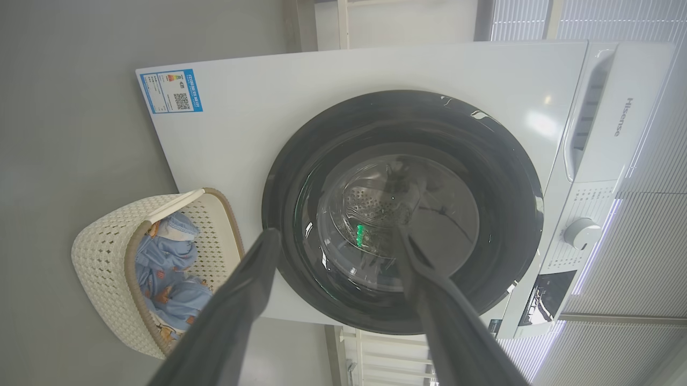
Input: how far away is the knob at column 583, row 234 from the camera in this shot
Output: ~43.5 cm
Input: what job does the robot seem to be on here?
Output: Doing laundry
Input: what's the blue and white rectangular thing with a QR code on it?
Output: It's a label stuck on the front of the appliance.
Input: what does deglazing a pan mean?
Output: Loosening browned bits with liquid
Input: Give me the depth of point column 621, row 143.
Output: ~37.7 cm
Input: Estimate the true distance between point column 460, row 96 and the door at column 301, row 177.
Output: ~27.0 cm
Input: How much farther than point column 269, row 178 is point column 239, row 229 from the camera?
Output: ~11.0 cm
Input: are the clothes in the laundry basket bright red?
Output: No, they're mostly light blue.
